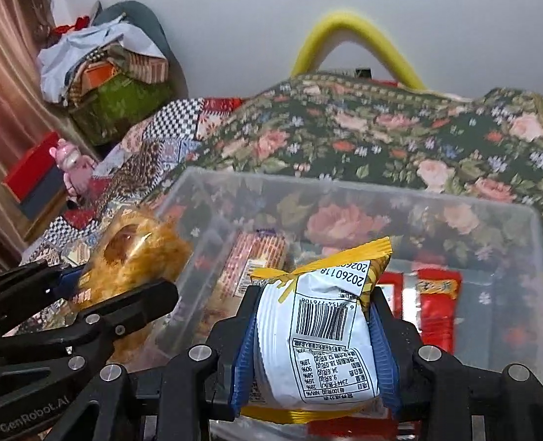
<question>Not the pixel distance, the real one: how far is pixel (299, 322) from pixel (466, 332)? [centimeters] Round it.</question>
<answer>approximately 14 cm</answer>
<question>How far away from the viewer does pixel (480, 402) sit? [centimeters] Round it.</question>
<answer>approximately 5 cm</answer>
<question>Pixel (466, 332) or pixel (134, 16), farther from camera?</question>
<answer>pixel (134, 16)</answer>
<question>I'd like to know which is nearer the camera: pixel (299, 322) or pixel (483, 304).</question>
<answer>pixel (299, 322)</answer>
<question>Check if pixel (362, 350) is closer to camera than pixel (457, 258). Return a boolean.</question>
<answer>true</answer>
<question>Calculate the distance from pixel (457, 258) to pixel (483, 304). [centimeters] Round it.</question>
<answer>approximately 4 cm</answer>
